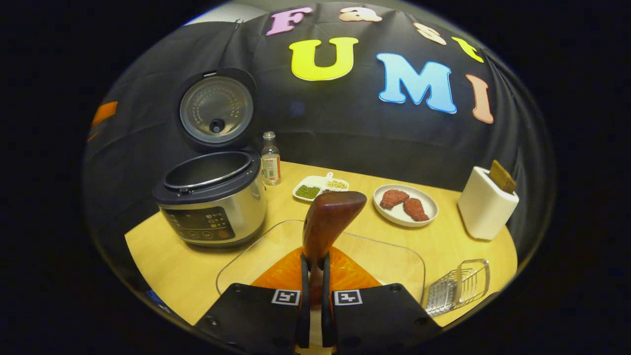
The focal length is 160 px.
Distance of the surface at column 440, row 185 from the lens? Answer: roughly 59.8 cm
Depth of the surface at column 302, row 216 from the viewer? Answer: roughly 37.7 cm
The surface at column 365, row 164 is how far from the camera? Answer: roughly 68.3 cm
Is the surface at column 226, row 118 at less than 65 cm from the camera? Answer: yes
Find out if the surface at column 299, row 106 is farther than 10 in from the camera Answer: yes
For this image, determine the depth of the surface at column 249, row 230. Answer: roughly 24.6 cm
